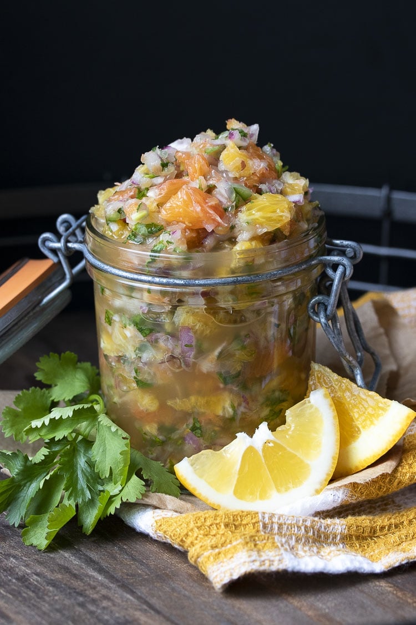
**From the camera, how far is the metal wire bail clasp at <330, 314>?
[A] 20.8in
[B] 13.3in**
[A]

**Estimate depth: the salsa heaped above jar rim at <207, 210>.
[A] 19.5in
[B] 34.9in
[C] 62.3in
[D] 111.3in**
[A]

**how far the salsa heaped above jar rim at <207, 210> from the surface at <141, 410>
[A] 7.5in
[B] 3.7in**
[B]

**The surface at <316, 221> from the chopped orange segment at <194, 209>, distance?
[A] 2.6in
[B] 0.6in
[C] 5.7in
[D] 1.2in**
[A]

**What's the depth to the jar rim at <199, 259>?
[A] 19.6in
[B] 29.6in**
[A]

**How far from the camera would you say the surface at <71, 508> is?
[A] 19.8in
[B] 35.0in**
[A]

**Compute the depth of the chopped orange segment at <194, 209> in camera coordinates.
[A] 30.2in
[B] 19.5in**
[B]

